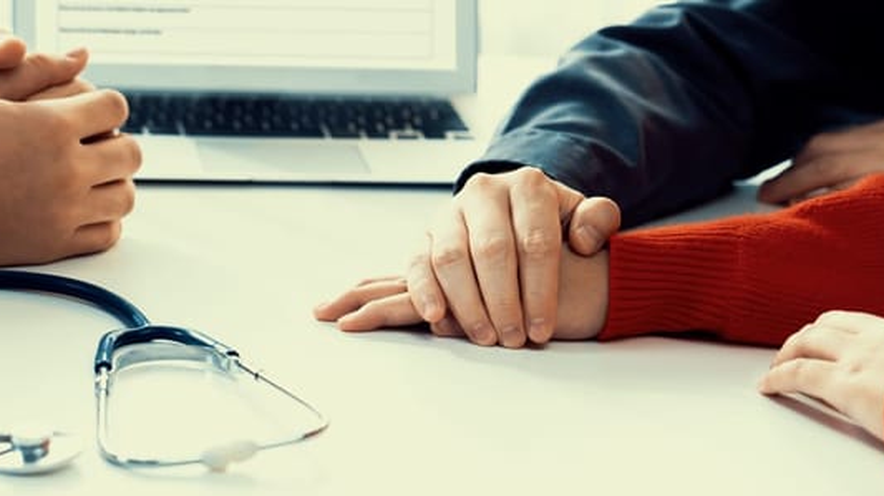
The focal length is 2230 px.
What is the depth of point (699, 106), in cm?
157.1
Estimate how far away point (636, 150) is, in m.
1.48
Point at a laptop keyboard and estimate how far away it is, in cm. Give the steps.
Location: (294, 115)
Opposite edges: (131, 111), (463, 125)
Size in pixels = √((463 - 131)² + (125 - 111)²) = 332 px
Real size ≈ 26.2 cm
Depth = focal length × real size / size in pixels = 2230 × 26.2 / 332 = 176.0 cm
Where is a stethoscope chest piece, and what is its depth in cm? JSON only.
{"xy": [32, 452], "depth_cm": 105.0}
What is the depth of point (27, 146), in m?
1.39
